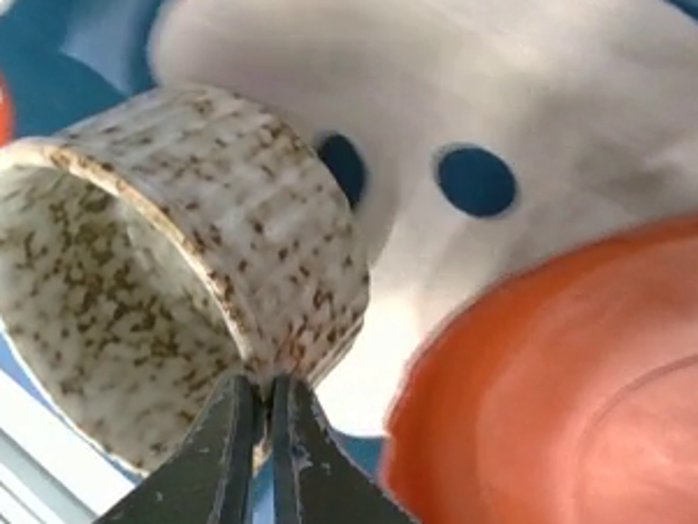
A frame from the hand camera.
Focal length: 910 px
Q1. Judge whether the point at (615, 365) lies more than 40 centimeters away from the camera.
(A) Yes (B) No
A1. (B)

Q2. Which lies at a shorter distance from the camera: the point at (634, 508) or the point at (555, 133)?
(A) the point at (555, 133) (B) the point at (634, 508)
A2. (A)

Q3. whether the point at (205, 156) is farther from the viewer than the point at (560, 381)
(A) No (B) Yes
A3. (A)

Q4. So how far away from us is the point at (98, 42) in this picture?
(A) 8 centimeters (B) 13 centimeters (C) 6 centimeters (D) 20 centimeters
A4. (D)

